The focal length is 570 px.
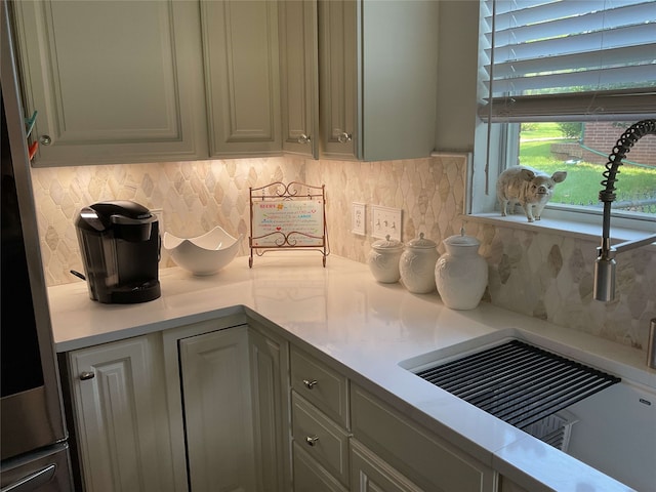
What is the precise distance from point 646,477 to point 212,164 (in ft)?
5.68

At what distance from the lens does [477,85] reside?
166 centimetres

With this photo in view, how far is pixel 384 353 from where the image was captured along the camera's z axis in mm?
1350

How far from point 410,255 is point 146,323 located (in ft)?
2.64

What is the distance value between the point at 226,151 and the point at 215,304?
1.83 ft

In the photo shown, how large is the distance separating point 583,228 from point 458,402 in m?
0.64

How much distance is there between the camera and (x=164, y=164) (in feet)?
6.98

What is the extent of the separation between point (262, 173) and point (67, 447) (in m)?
1.33

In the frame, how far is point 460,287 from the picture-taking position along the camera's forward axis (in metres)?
1.60

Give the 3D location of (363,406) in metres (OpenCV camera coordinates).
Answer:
(0.08, 0.36, 1.29)

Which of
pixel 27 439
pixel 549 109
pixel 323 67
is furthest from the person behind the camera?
pixel 323 67

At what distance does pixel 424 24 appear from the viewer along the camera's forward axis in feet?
5.66

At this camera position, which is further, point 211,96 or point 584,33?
point 211,96

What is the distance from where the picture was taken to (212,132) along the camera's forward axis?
6.34ft

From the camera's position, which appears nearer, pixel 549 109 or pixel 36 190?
pixel 549 109

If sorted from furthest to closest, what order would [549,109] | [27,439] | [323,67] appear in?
[323,67] → [549,109] → [27,439]

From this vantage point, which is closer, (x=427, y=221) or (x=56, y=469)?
(x=56, y=469)

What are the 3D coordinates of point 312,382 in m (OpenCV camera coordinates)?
(-0.04, 0.35, 1.47)

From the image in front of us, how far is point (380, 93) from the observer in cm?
167

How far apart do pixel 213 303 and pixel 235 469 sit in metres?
0.55

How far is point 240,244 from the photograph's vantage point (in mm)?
2254

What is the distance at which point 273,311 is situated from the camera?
1679 millimetres

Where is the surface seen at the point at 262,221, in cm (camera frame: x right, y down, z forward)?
(-25, -9, 220)
